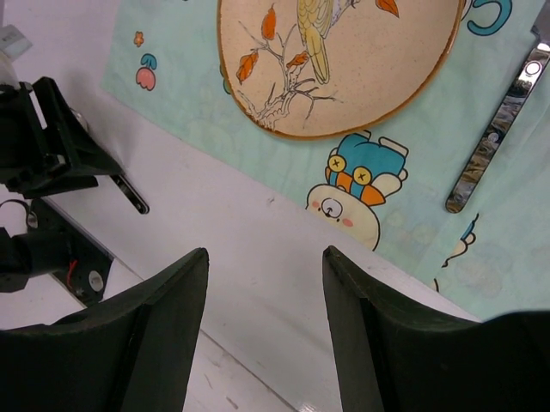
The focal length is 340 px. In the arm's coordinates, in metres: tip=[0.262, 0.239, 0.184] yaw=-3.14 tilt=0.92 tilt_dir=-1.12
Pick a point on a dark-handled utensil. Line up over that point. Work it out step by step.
Dark-handled utensil: pixel (516, 96)
Spot straight below the gripper: (363, 218)
Error right in the image ≈ 0.103 m
Error up in the image ≈ 0.085 m
Image right, in the arm's axes = (cos(yaw), sin(yaw)) = (cos(-3.14), sin(-3.14)) = (-1.000, -0.002)
Image up, in the arm's axes = (-sin(yaw), cos(yaw)) = (0.002, -1.000)
Move = error right × image right + error up × image up = 0.103 × (-1.000, -0.002) + 0.085 × (0.002, -1.000) = (-0.103, -0.085) m
New position = tip + move = (0.262, 0.239) + (-0.103, -0.085) = (0.159, 0.154) m
Distance to move = √((-0.103)² + (-0.085)²) = 0.134 m
Already lined up (within 0.02 m)? 0.134 ≥ 0.02, so no
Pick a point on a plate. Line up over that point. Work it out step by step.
Plate: pixel (315, 69)
Spot straight below the gripper: (363, 218)
Error right in the image ≈ -0.036 m
Error up in the image ≈ 0.124 m
Image right, in the arm's axes = (cos(yaw), sin(yaw)) = (cos(-3.14), sin(-3.14)) = (-1.000, -0.002)
Image up, in the arm's axes = (-sin(yaw), cos(yaw)) = (0.002, -1.000)
Move = error right × image right + error up × image up = -0.036 × (-1.000, -0.002) + 0.124 × (0.002, -1.000) = (0.036, -0.124) m
New position = tip + move = (0.262, 0.239) + (0.036, -0.124) = (0.298, 0.115) m
Distance to move = √(0.036² + (-0.124)²) = 0.129 m
Already lined up (within 0.02 m)? 0.129 ≥ 0.02, so no
